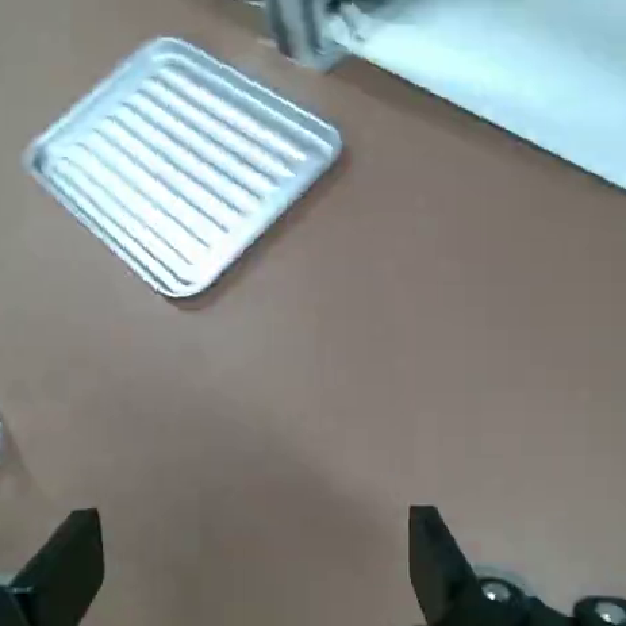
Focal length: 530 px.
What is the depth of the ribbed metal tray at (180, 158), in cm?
48.2
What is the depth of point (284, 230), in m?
0.42
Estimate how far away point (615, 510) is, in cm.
30.0
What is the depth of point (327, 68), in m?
0.48
